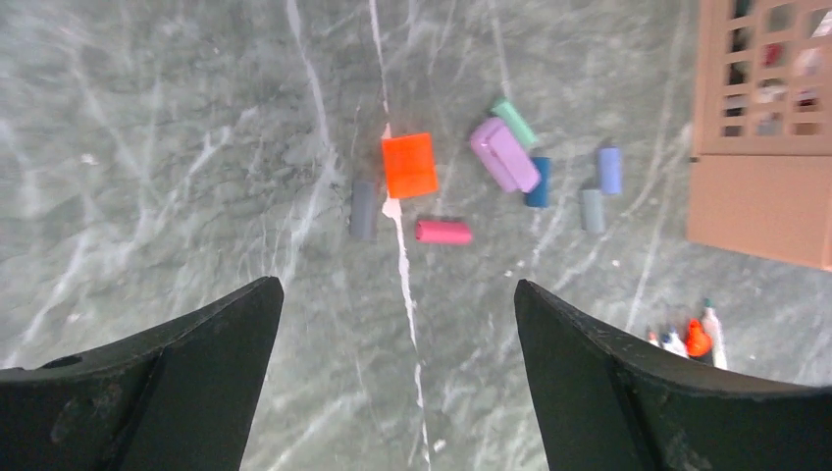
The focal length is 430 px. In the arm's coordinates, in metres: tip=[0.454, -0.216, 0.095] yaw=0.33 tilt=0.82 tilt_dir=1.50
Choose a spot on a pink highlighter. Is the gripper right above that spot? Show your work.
Pink highlighter: at (497, 149)
Spot straight below the gripper: (344, 248)
Offset right in the picture ≈ 0.082 m
Offset up in the picture ≈ 0.053 m
Picture right, in the arm's axes = (cos(yaw), sin(yaw)) = (cos(0.33), sin(0.33)) = (0.946, 0.324)
Picture up, in the arm's axes = (-sin(yaw), cos(yaw)) = (-0.324, 0.946)
Move = offset right × picture right + offset up × picture up = 0.082 × (0.946, 0.324) + 0.053 × (-0.324, 0.946) = (0.060, 0.077) m
Goal = tip + move = (0.454, -0.216) + (0.060, 0.077) = (0.514, -0.139) m
Distance to move = √(0.060² + 0.077²) = 0.098 m
Lined up (within 0.02 m)? 0.098 ≥ 0.02, so no
